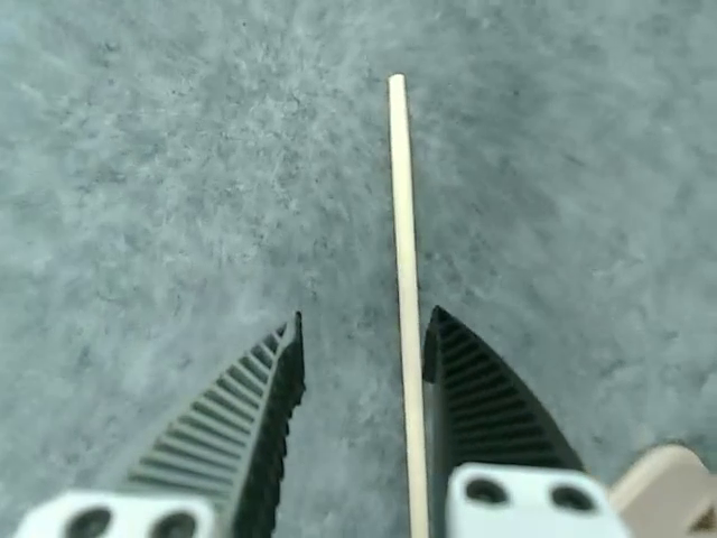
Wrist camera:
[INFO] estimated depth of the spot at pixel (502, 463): 3 inches
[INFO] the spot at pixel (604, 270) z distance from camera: 8 inches
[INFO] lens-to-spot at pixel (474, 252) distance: 7 inches
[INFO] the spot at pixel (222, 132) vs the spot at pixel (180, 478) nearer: the spot at pixel (180, 478)
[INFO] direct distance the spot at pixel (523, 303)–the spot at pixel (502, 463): 5 inches
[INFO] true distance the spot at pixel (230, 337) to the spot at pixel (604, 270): 6 inches
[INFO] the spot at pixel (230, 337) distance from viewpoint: 7 inches
